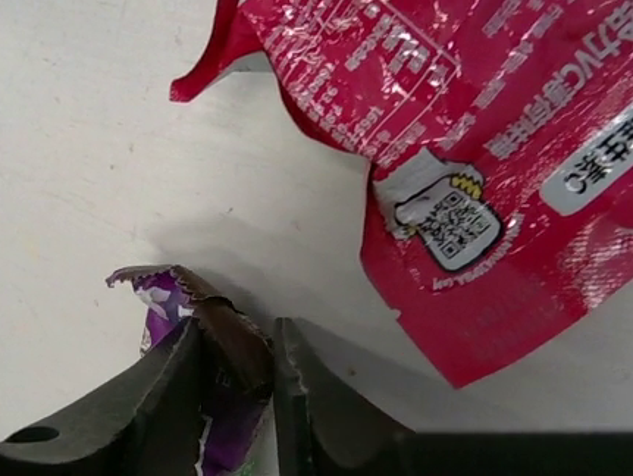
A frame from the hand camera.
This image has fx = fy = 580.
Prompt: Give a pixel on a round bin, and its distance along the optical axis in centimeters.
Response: This photo doesn't show any round bin.

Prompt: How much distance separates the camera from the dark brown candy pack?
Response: The estimated depth of the dark brown candy pack from the camera is 13.7 cm.

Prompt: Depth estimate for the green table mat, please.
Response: No green table mat in view, so I can't say.

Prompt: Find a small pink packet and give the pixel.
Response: 498,99

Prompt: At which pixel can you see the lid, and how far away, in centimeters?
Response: I can't tell, because I don't see any lid.

